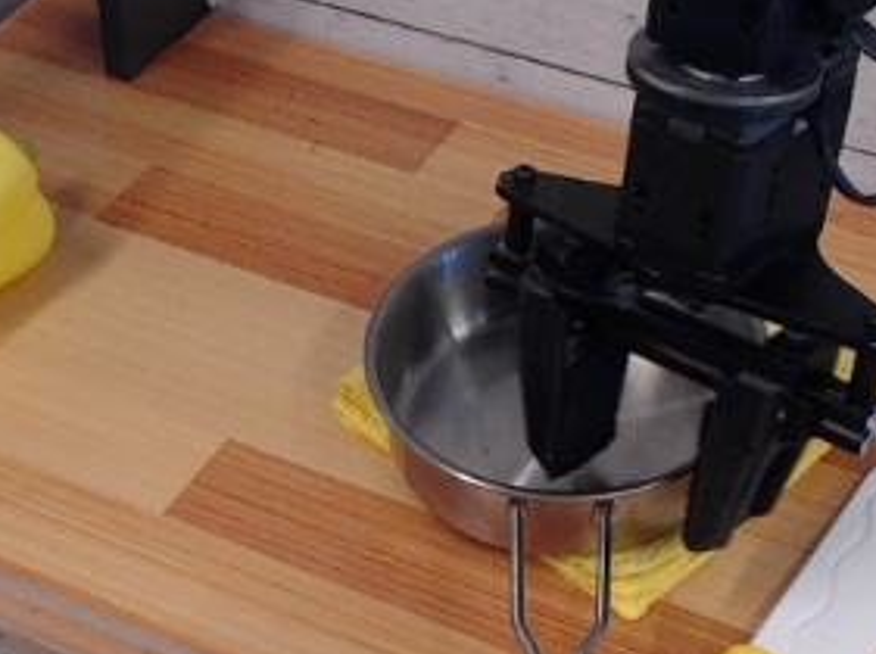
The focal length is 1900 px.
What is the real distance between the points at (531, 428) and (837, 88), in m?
0.105
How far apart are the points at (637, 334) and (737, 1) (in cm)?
8.5
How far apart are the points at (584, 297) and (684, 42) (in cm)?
7.0
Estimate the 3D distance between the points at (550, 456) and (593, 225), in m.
0.059
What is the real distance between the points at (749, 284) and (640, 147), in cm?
3.7
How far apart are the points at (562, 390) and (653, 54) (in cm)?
8.7
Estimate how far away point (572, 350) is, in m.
0.433
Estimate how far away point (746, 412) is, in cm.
40.2
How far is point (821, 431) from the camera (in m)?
0.403
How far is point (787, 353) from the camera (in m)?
0.401
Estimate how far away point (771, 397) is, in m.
0.397
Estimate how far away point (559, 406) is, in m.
0.440
